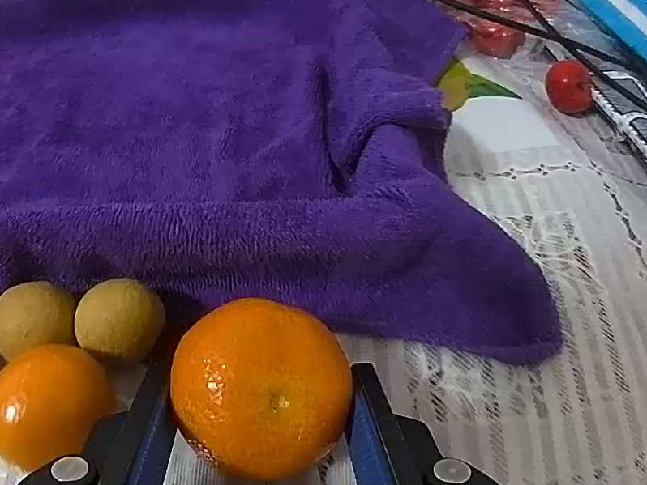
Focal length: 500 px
### After a quarter turn to the right, which edge would the purple towel at <212, 134> be closer to, the top or bottom?
Top.

### Tapping the purple towel at <212, 134> on its right edge sends it which way, toward the centre or away from the centre of the image?
Away from the centre.

